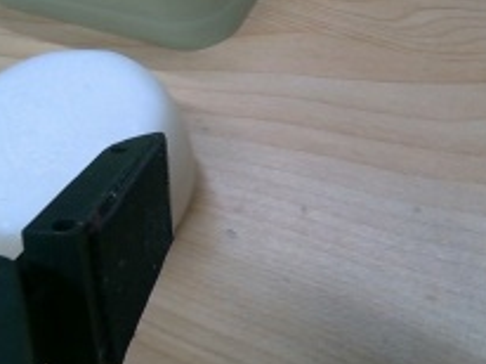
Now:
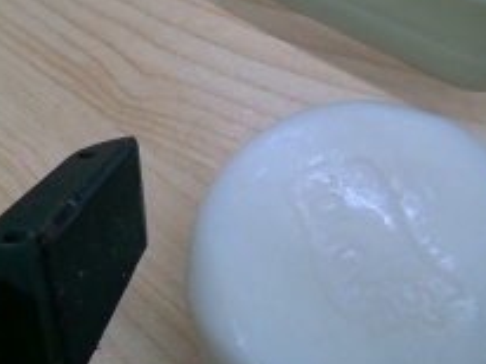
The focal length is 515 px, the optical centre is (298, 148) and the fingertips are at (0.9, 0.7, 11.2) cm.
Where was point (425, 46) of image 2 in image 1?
[146, 24]
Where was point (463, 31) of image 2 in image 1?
[158, 6]
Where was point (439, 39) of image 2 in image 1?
[150, 16]
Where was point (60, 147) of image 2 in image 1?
out of view
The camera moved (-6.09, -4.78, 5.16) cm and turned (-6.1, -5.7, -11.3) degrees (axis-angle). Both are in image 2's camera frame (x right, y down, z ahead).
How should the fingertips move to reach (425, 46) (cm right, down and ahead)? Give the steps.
Match in image 1: (146, 24)
Lens distortion: small
Corrected for the turn = (146, 24) rotated by (6.1, 5.7, 11.3) degrees = (228, -55)
Parallax in x = 228 − 425 = -197 px
Pixels from centre = 228 − 298 = -70 px
Depth = (focal length × move right − pixels from centre × move ahead) / parallax = (515 × (-6.09) − (-70) × 5.16) / (-197) = (-3136.35 − (-361.2)) / (-197) = -2775.15 / (-197) = 14.1 cm
Right of the camera = (x − centre x) × depth / focal length = (425 − 298) × 14.1 / 515 = 3.5 cm
Down from the camera = (y − centre y) × depth / focal length = (46 − 148) × 14.1 / 515 = -2.8 cm
From the fingertips = (right, down, depth) − fingertips = (3.5, -2.8, 14.1) − (0.9, 0.7, 11.2) = (2.6, -3.5, 2.9) cm
Would closing now pinch that exact spot? no
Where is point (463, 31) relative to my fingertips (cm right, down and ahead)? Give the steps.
Match in image 1: (158, 6)
Lens distortion: small
Corrected for the turn = (158, 6) rotated by (6.1, 5.7, 11.3) degrees = (243, -72)
Parallax in x = 243 − 463 = -220 px
Pixels from centre = 243 − 298 = -55 px
Depth = (focal length × move right − pixels from centre × move ahead) / parallax = (515 × (-6.09) − (-55) × 5.16) / (-220) = (-3136.35 − (-283.8)) / (-220) = -2852.55 / (-220) = 13.0 cm
Right of the camera = (x − centre x) × depth / focal length = (463 − 298) × 13.0 / 515 = 4.2 cm
Down from the camera = (y − centre y) × depth / focal length = (31 − 148) × 13.0 / 515 = -3.0 cm
From the fingertips = (right, down, depth) − fingertips = (4.2, -3.0, 13.0) − (0.9, 0.7, 11.2) = (3.3, -3.7, 1.8) cm
Would closing now pinch that exact spot? no
